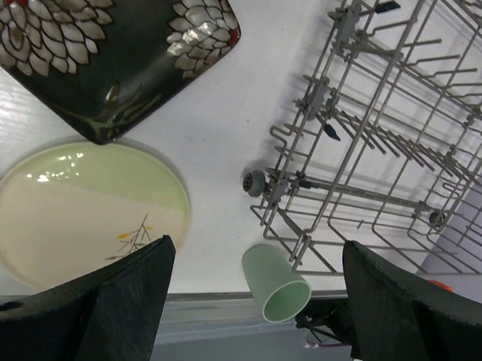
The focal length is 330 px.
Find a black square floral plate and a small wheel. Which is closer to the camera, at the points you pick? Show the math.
Black square floral plate: at (103, 61), depth ≈ 30.8 cm
Small wheel: at (253, 180), depth ≈ 42.3 cm
Comparison: 30.8 < 42.3
Answer: black square floral plate
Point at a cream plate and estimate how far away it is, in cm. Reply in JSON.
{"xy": [83, 203], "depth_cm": 36.6}
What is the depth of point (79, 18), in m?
0.28
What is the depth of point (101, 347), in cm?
8.7
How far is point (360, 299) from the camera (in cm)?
12.0
